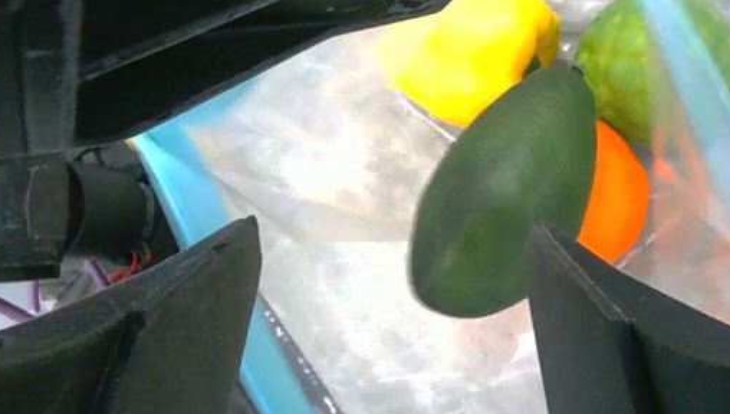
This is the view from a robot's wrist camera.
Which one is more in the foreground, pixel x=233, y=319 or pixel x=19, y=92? Pixel x=19, y=92
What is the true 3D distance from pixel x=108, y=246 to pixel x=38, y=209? 76 millimeters
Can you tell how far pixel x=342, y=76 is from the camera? 390 millimeters
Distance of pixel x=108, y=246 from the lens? 409 millimeters
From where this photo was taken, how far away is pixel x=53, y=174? 349 millimeters
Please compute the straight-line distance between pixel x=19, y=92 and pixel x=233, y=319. 72 millimeters
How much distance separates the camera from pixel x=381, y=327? 370 millimeters
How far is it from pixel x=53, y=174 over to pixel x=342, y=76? 171 millimeters
